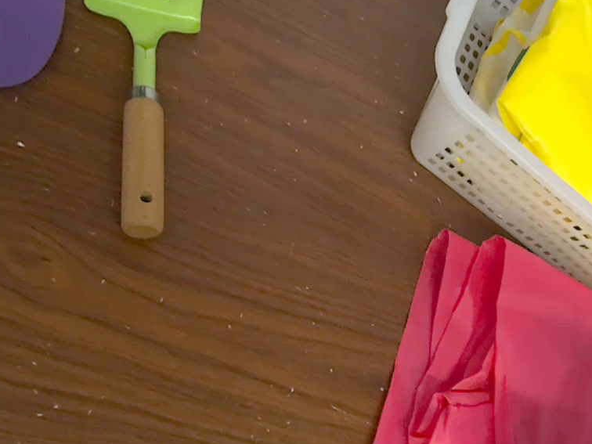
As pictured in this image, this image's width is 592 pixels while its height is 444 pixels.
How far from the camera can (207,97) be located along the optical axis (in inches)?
15.09

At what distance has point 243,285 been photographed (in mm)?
348

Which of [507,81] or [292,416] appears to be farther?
[507,81]

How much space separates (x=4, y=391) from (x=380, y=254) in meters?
0.244

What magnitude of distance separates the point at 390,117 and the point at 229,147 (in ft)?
0.473

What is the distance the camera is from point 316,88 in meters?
0.422

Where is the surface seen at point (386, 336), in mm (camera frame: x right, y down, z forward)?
(67, 78, 372)

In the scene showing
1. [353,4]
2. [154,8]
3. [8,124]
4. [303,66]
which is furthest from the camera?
[353,4]

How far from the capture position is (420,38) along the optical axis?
48.4 cm

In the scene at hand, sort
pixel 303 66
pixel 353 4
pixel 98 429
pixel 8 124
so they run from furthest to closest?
pixel 353 4
pixel 303 66
pixel 8 124
pixel 98 429

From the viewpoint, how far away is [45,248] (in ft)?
1.031

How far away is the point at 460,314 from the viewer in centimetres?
37.6

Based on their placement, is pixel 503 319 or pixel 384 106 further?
pixel 384 106

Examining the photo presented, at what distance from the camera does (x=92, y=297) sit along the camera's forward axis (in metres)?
0.314

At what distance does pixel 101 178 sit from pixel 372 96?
0.724 ft

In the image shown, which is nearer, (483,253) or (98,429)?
(98,429)

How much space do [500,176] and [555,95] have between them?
76 millimetres

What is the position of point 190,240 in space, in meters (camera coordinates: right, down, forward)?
(-0.064, 0.012, 0.345)

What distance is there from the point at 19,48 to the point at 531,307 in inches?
14.61

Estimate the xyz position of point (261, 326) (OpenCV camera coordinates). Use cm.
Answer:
(-2.0, 6.4, 34.3)

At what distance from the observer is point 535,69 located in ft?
1.235

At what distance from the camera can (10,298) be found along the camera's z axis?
301mm

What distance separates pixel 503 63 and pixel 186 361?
0.328 m
